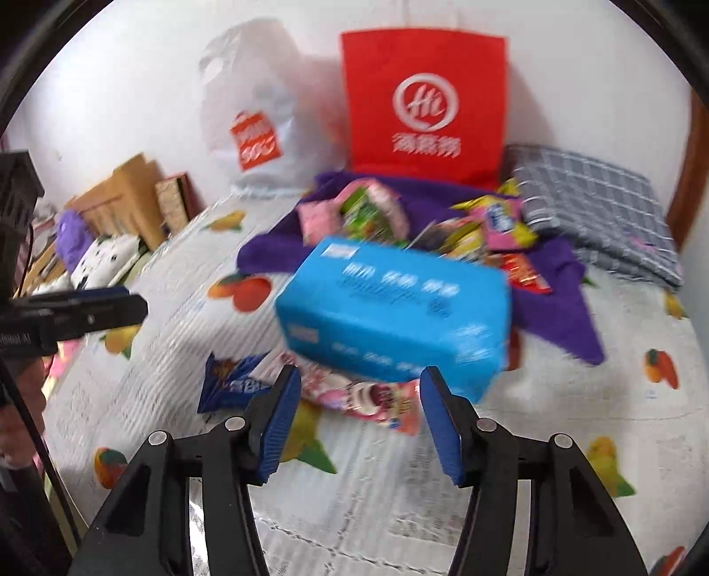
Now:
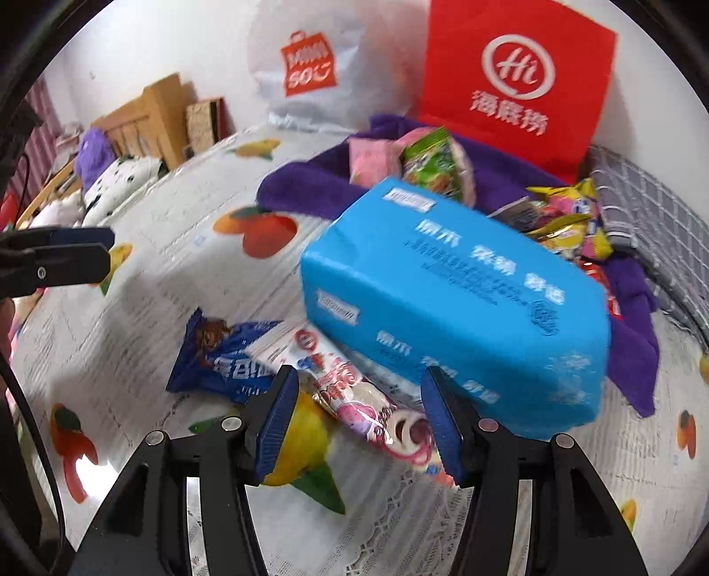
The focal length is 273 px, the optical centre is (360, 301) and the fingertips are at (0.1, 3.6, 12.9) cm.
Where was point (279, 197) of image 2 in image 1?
[254, 262]
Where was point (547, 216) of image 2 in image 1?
[456, 230]
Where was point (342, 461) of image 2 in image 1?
[328, 436]
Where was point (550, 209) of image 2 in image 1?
[461, 222]
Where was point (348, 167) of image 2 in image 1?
[300, 230]
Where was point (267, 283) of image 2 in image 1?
[257, 328]
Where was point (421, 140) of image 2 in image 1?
[352, 195]
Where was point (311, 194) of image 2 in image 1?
[276, 257]
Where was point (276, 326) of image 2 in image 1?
[268, 355]
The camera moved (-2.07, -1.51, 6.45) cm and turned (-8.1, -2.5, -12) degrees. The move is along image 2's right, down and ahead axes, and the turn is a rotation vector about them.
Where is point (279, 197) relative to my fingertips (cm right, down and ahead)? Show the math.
Same point in image 1: (254, 262)
Lens distortion: small
With the camera's turn undone = (254, 262) rotated by (8.1, 2.5, 12) degrees = (279, 202)
Parallax in y = 202 - 197 = 5 px, too small to triangulate
Depth ≈ 21.4 cm
Right of the camera ≈ -6.9 cm
Down from the camera ≈ -8.9 cm
Offset = (right, down, depth) - fingertips = (-6.9, -8.9, 21.4) - (0.1, 3.6, 12.9) = (-7.0, -12.5, 8.5) cm
Would closing now pinch that exact spot? no
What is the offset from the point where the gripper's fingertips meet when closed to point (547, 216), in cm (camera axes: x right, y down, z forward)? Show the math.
Same point in image 1: (456, 230)
Lens distortion: too large to triangulate
Depth ≈ 16.2 cm
Right of the camera ≈ 14.0 cm
Down from the camera ≈ -6.4 cm
Offset = (right, down, depth) - fingertips = (14.0, -6.4, 16.2) - (0.1, 3.6, 12.9) = (13.9, -10.0, 3.3) cm
Would closing now pinch that exact spot? no
